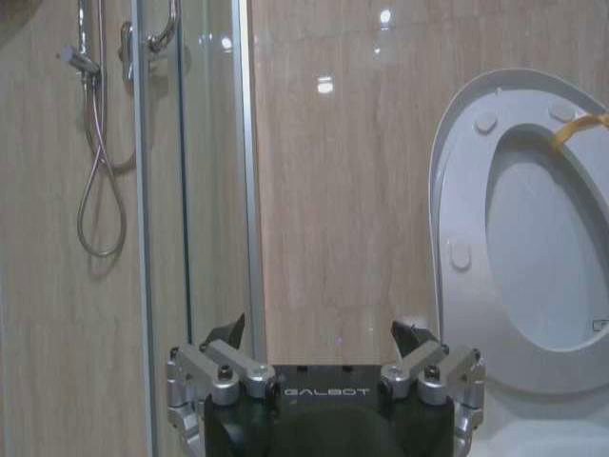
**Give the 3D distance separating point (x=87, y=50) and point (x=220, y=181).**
roughly 24 inches

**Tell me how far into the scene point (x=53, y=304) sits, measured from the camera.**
roughly 40 inches

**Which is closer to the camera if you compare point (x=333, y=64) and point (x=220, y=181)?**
point (x=220, y=181)

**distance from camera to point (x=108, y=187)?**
roughly 39 inches

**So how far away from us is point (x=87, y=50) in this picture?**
roughly 38 inches

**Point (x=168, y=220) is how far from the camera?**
roughly 19 inches

